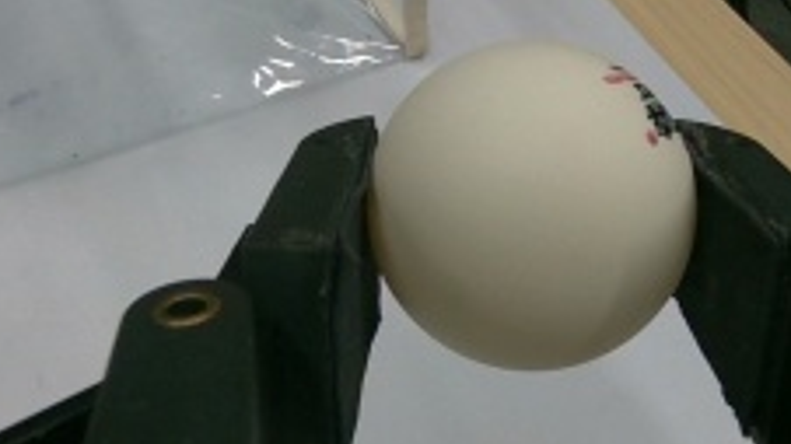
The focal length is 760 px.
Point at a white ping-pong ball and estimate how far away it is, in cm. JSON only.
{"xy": [530, 197], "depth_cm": 7.9}
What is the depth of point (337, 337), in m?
0.073
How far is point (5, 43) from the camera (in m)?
0.304
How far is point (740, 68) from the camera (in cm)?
42.5
